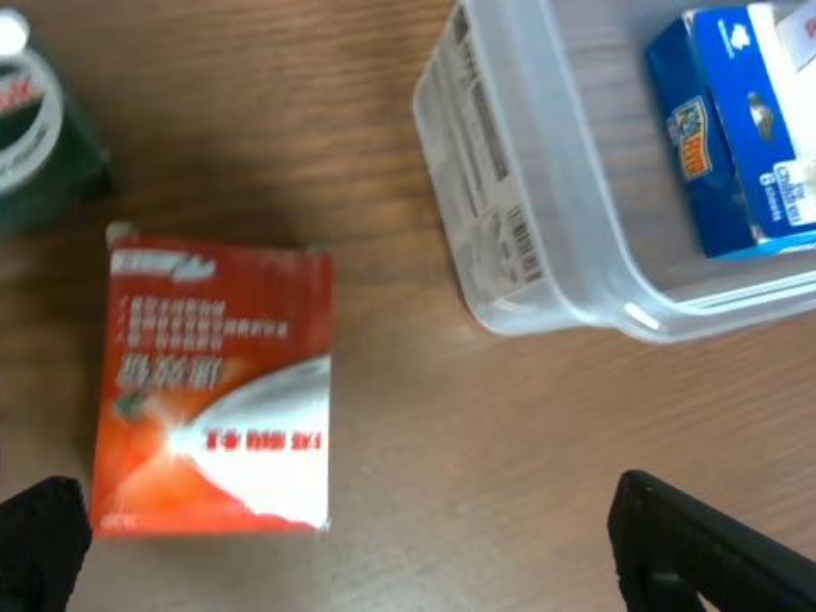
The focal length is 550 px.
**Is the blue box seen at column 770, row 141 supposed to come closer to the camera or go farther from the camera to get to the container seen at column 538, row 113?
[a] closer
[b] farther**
[a]

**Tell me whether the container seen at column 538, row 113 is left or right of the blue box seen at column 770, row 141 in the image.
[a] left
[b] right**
[a]

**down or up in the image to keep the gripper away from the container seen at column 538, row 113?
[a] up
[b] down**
[b]

